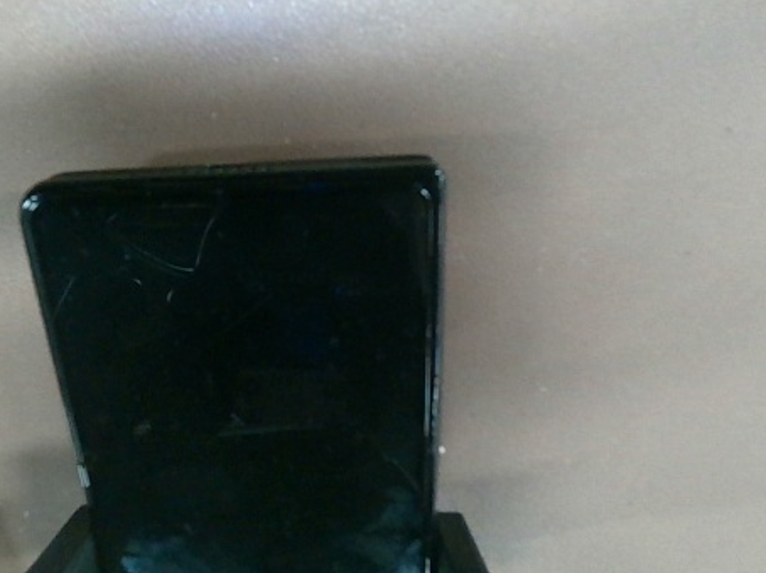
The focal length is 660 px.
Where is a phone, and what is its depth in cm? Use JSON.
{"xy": [242, 312], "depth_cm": 11.5}
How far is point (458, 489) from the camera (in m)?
0.157
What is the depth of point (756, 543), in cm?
16.5
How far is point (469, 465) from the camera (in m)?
0.155
